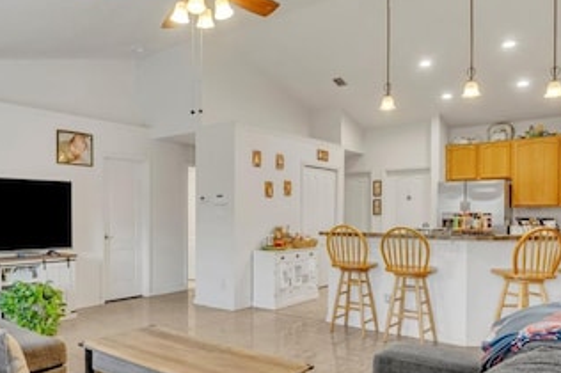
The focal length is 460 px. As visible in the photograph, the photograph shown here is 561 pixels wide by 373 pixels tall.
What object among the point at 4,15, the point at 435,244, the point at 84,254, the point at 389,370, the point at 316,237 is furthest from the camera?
the point at 316,237

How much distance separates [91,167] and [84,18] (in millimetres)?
2196

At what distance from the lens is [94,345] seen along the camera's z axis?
2.38 metres

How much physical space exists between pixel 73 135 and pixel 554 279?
17.3 ft

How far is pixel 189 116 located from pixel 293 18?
70.2 inches

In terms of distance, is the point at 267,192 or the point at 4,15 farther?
the point at 267,192

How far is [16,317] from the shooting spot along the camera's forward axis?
8.44 feet

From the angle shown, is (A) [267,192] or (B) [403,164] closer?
(A) [267,192]

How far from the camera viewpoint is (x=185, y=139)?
21.9 feet

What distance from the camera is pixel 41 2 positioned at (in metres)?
3.58

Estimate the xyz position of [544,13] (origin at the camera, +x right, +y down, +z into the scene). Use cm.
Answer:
(266, -179, 570)

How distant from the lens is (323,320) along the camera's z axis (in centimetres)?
525

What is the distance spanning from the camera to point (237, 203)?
5766mm

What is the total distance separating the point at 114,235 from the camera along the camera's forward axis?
239 inches

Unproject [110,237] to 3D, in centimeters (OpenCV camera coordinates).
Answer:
(-234, 69, 601)

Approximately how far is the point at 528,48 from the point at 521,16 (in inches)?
24.5

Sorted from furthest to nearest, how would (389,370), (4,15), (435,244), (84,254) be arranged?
(84,254) > (435,244) > (4,15) > (389,370)

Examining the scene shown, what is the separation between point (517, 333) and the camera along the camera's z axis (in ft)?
5.47

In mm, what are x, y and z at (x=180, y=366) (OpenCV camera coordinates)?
(-493, 873, 2144)

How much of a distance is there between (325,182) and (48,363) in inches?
231

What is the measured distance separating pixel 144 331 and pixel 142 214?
155 inches

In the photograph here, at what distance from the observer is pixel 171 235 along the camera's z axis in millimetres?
6839

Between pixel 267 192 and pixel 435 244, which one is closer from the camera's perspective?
pixel 435 244
